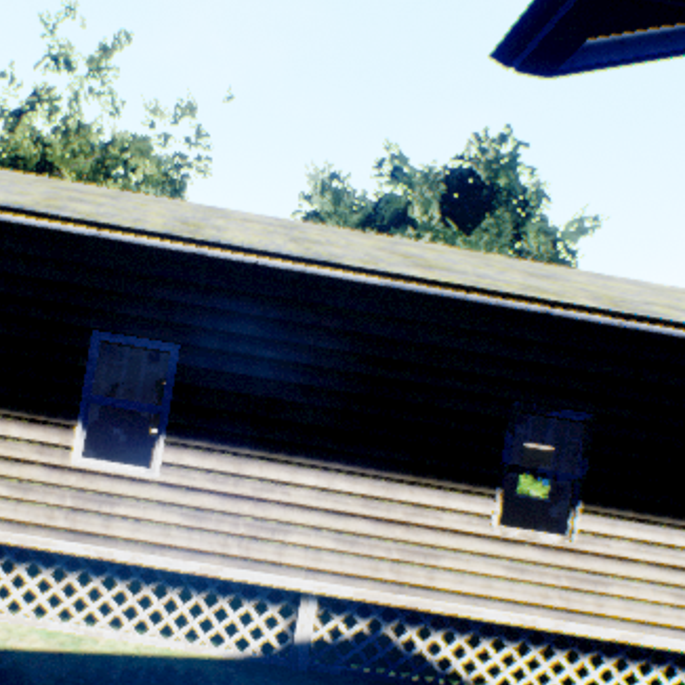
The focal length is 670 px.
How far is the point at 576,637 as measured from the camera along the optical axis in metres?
8.36

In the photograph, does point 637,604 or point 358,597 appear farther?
point 637,604

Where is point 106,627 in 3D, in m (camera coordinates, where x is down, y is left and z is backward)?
(3.35, 2.76, -7.26)

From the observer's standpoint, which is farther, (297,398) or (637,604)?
(637,604)

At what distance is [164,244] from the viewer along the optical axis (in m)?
6.58

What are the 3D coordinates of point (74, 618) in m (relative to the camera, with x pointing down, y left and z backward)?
(3.24, 3.12, -7.18)

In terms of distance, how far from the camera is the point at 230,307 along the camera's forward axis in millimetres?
7870

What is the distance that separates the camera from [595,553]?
8443mm

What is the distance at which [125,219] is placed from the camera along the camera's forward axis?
7.12m

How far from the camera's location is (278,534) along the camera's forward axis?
770 centimetres

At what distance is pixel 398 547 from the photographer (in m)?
7.97

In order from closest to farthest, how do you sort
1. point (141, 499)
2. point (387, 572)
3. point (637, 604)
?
point (141, 499), point (387, 572), point (637, 604)

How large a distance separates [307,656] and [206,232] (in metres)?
5.04

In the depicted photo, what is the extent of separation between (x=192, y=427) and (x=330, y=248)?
273cm

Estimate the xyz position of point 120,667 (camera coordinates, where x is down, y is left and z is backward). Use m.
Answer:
(3.43, 2.32, -6.50)

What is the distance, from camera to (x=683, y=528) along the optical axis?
28.5ft

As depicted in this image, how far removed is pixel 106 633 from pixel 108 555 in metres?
0.97

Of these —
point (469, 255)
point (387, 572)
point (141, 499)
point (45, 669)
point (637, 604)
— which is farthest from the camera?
point (469, 255)

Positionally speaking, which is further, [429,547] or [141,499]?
[429,547]

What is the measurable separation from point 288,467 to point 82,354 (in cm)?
275

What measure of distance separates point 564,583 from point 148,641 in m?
4.99

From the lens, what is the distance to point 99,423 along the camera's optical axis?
16.8 meters

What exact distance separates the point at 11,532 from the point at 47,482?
71cm
